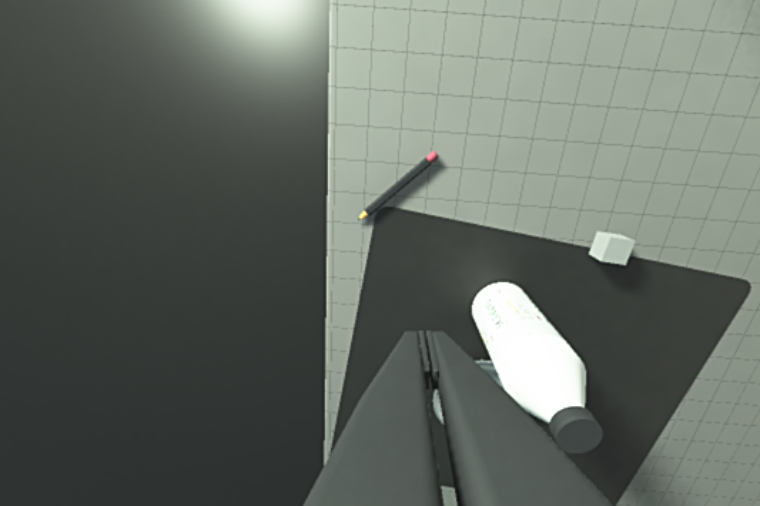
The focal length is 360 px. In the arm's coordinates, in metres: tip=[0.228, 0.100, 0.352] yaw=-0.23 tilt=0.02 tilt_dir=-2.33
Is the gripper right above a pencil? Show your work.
Pencil: at (399, 184)
Going straight down, the gripper lands at: (404, 196)
Error right in the picture ≈ -0.005 m
Error up in the picture ≈ 0.013 m
Picture right, in the arm's axes = (cos(yaw), sin(yaw)) = (cos(-0.23), sin(-0.23)) = (0.974, -0.228)
Picture up, in the arm's axes = (-sin(yaw), cos(yaw)) = (0.228, 0.974)
Move = error right × picture right + error up × picture up = -0.005 × (0.974, -0.228) + 0.013 × (0.228, 0.974) = (-0.002, 0.014) m
New position = tip + move = (0.228, 0.100) + (-0.002, 0.014) = (0.226, 0.114) m
Length of the move = √((-0.002)² + 0.014²) = 0.014 m
Lined up (within 0.02 m)? 0.014 < 0.02, so yes
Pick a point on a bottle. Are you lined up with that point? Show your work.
Bottle: at (536, 365)
Going straight down, the gripper lands at: (404, 196)
Error right in the picture ≈ 0.102 m
Error up in the picture ≈ -0.107 m
Picture right, in the arm's axes = (cos(yaw), sin(yaw)) = (cos(-0.23), sin(-0.23)) = (0.974, -0.228)
Picture up, in the arm's axes = (-sin(yaw), cos(yaw)) = (0.228, 0.974)
Move = error right × picture right + error up × picture up = 0.102 × (0.974, -0.228) + (-0.107) × (0.228, 0.974) = (0.075, -0.127) m
New position = tip + move = (0.228, 0.100) + (0.075, -0.127) = (0.303, -0.027) m
Length of the move = √(0.075² + (-0.127)²) = 0.147 m
Lined up (within 0.02 m)? 0.147 ≥ 0.02, so no
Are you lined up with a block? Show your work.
Block: at (612, 248)
Going straight down, the gripper lands at: (404, 196)
Error right in the picture ≈ 0.213 m
Error up in the picture ≈ -0.047 m
Picture right, in the arm's axes = (cos(yaw), sin(yaw)) = (cos(-0.23), sin(-0.23)) = (0.974, -0.228)
Picture up, in the arm's axes = (-sin(yaw), cos(yaw)) = (0.228, 0.974)
Move = error right × picture right + error up × picture up = 0.213 × (0.974, -0.228) + (-0.047) × (0.228, 0.974) = (0.197, -0.094) m
New position = tip + move = (0.228, 0.100) + (0.197, -0.094) = (0.425, 0.006) m
Length of the move = √(0.197² + (-0.094)²) = 0.218 m
Lined up (within 0.02 m)? 0.218 ≥ 0.02, so no
